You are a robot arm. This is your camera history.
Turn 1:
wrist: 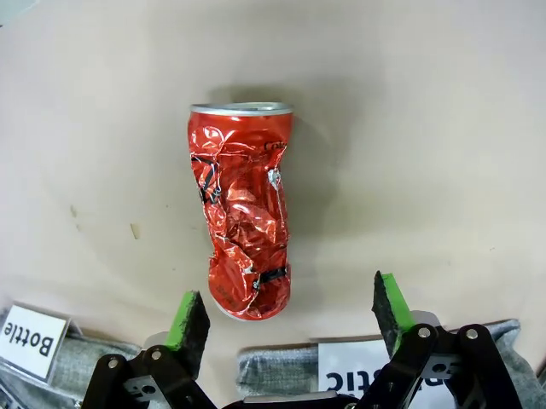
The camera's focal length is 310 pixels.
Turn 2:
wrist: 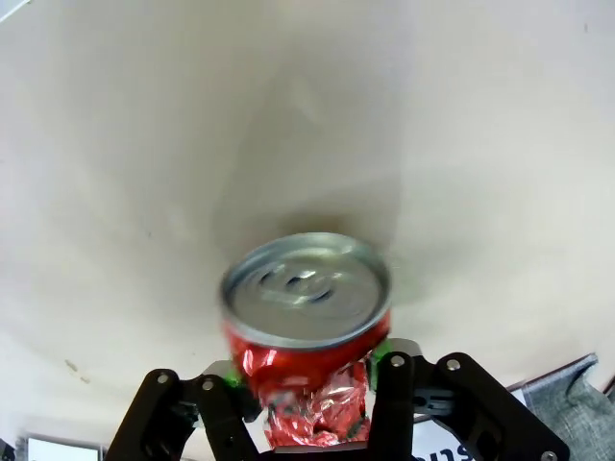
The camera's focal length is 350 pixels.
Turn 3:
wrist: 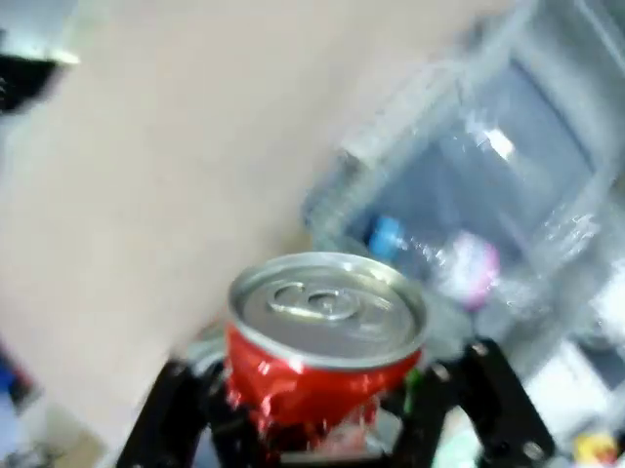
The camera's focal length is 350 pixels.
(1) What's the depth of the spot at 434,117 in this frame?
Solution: around 7.1 inches
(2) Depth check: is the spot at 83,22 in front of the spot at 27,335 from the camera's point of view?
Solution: yes
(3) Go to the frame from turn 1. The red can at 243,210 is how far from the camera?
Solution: around 6.1 inches
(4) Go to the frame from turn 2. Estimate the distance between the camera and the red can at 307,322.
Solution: around 3.9 inches
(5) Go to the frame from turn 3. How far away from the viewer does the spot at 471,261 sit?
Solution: around 10.1 inches
